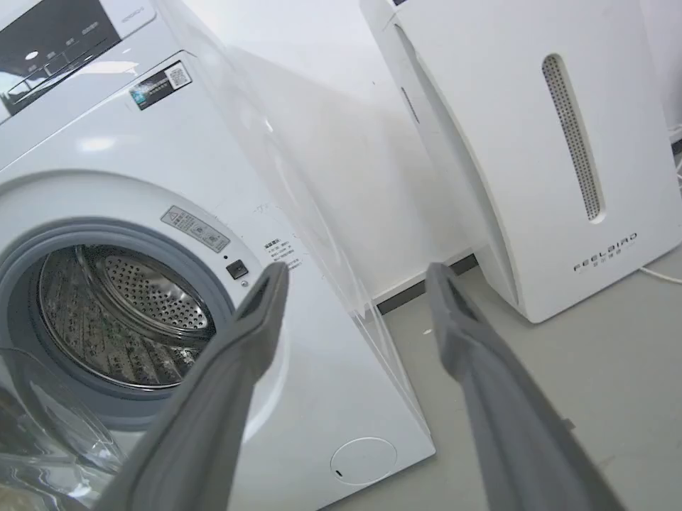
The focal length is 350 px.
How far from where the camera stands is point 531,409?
2.54 inches

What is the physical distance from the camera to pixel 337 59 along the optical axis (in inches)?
31.90

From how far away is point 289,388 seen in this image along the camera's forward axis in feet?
1.753

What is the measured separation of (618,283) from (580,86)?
0.426 metres

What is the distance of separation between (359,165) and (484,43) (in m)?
0.438

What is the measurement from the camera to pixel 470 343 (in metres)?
0.080

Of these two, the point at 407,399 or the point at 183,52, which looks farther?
the point at 407,399

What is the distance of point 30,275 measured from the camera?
477 millimetres

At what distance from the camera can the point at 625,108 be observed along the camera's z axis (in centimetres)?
55.3

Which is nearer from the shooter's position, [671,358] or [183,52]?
[183,52]

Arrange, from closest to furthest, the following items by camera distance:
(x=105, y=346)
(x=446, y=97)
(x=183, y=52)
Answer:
(x=183, y=52)
(x=446, y=97)
(x=105, y=346)

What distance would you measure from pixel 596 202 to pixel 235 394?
2.452 feet

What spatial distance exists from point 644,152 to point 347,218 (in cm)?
64.4

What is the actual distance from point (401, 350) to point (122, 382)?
1.997 ft

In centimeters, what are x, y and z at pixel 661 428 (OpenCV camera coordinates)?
(46.0, 25.0, 47.1)

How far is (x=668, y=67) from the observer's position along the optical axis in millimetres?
853

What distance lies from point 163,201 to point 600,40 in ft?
2.250

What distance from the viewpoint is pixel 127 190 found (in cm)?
42.7

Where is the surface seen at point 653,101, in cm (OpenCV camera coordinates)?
(52.5, -25.9, 55.0)

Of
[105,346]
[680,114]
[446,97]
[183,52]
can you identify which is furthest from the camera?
[680,114]

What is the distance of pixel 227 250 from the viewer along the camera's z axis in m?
0.466

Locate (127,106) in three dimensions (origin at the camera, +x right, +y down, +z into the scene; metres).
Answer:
(-0.236, -0.165, 0.383)

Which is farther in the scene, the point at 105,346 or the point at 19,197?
the point at 105,346
